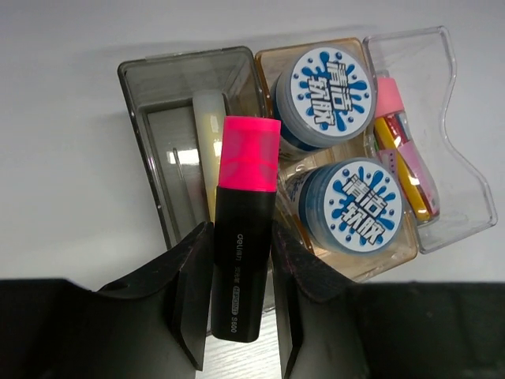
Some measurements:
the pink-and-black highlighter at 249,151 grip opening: 0.025 m
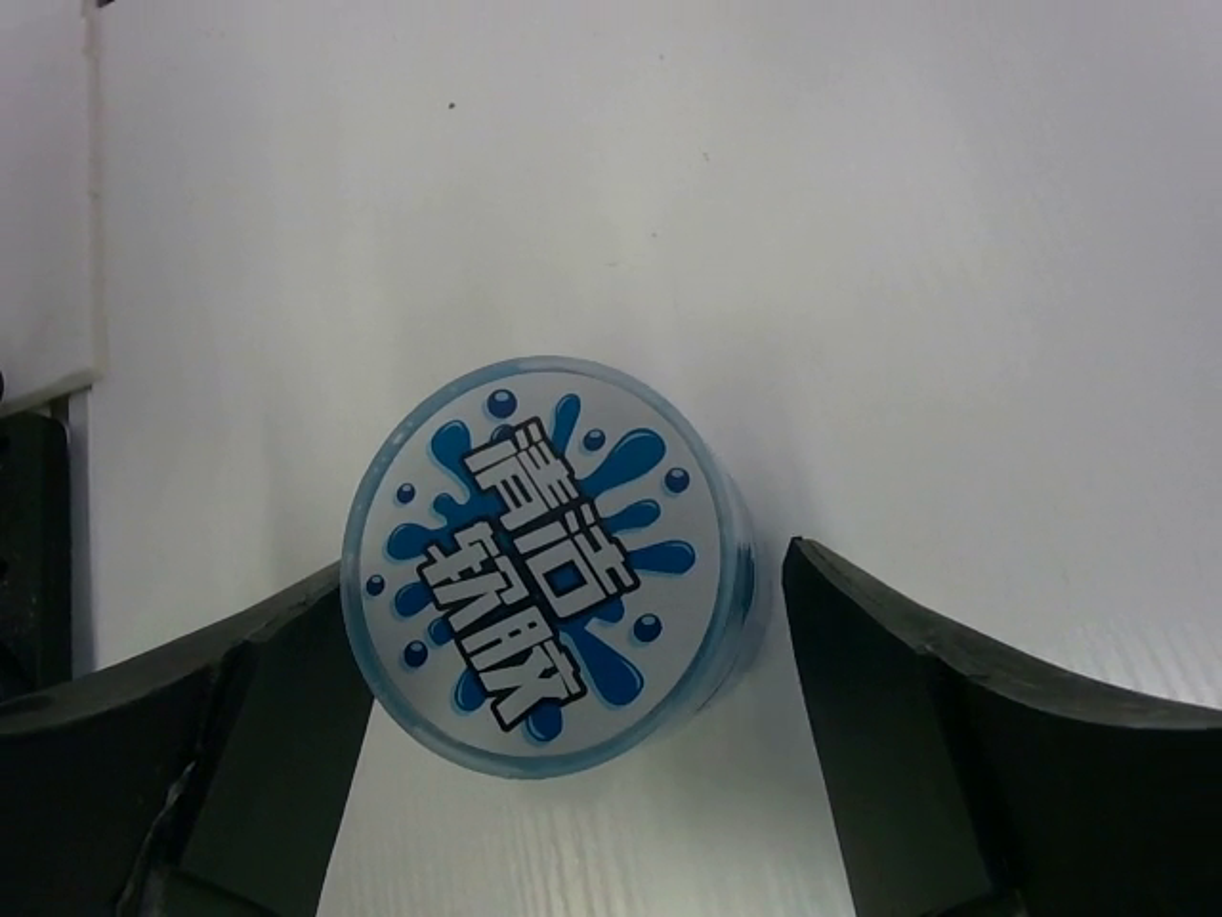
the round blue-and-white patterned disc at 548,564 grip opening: 0.065 m
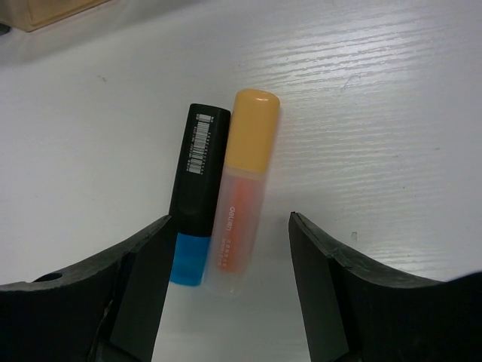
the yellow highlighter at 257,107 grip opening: 0.024 m
